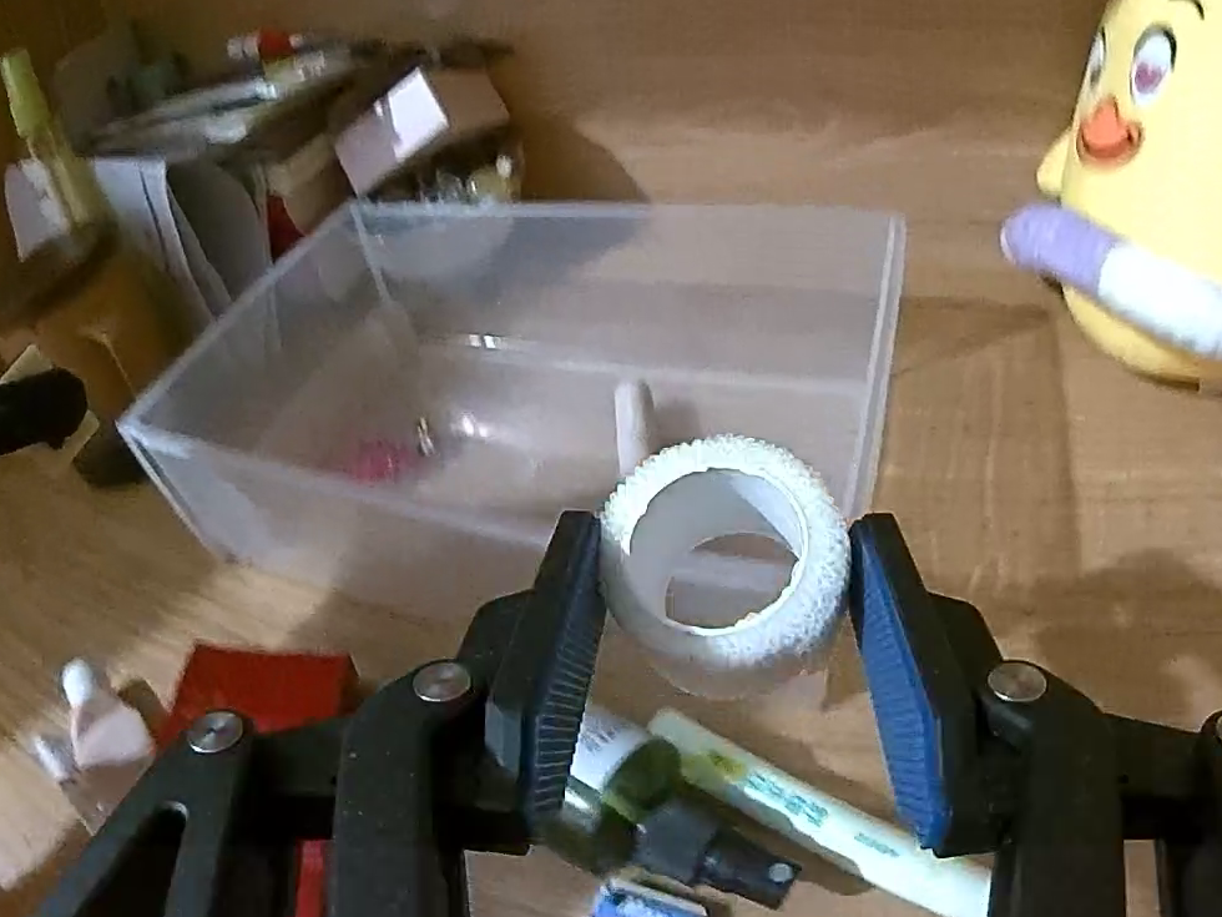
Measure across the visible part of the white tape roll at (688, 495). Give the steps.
Physical size ≈ 4.2 cm
Opposite edges: (725, 436), (725, 698)
Size in pixels = 698 − 436 = 262 px
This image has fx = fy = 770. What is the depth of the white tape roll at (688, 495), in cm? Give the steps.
Depth = focal length × physical size / size in pixels = 770 × 4.2 / 262 = 12.3 cm
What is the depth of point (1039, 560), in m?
0.24
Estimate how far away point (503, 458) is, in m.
0.30
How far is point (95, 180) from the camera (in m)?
0.32
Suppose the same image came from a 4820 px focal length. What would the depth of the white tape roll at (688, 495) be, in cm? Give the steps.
Depth = focal length × physical size / size in pixels = 4820 × 4.2 / 262 = 77.3 cm
